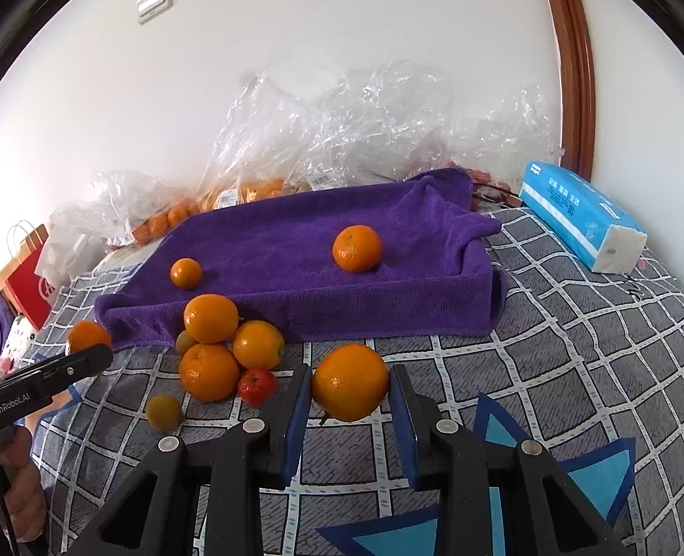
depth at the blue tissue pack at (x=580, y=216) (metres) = 0.199
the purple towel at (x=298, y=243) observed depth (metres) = 0.302
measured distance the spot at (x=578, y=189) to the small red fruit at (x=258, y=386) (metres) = 0.333
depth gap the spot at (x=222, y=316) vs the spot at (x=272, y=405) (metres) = 0.081
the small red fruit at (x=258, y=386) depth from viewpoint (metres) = 0.148
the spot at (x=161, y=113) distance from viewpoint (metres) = 0.424
